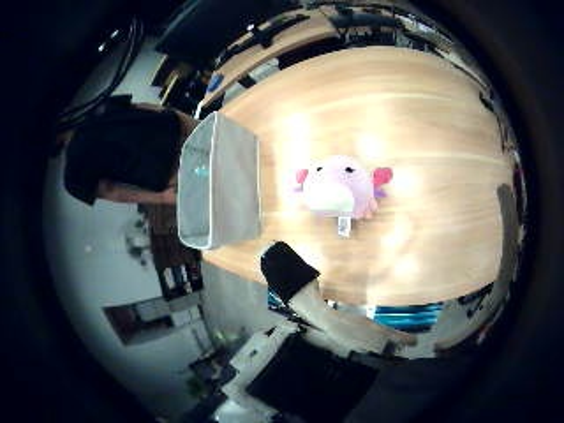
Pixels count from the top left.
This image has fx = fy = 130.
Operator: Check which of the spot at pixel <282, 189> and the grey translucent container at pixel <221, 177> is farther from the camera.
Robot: spot at pixel <282, 189>
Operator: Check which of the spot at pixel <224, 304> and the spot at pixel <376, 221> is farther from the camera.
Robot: spot at pixel <224, 304>
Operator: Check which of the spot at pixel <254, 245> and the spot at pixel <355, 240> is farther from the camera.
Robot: spot at pixel <254, 245>
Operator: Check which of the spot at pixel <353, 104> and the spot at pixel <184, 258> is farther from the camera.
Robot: spot at pixel <184, 258>
